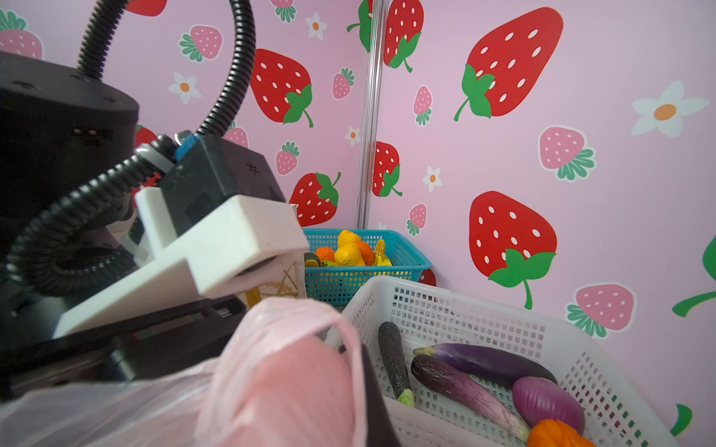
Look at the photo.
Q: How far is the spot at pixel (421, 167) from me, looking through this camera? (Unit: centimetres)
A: 69.6 centimetres
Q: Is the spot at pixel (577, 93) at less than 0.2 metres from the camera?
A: no
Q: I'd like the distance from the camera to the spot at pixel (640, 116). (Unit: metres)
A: 0.345 metres
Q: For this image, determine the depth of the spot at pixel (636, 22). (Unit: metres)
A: 0.345 metres
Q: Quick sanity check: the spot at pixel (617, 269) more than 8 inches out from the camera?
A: yes
